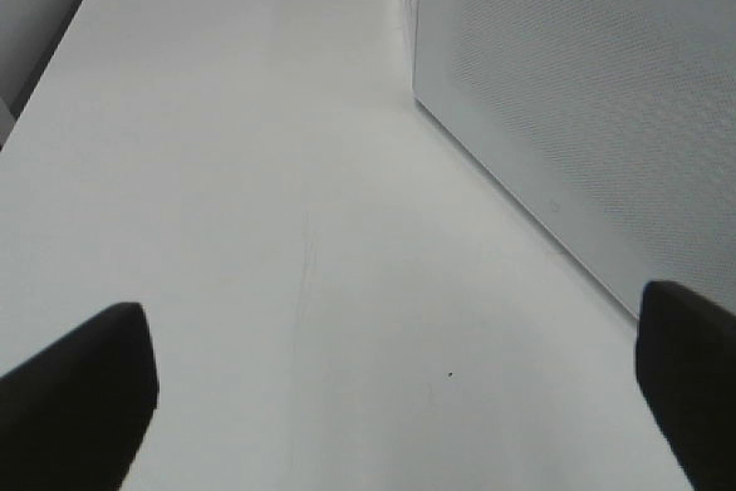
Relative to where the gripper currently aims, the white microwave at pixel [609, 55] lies 11 centimeters right and 2 centimeters up.
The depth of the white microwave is 33 centimeters.
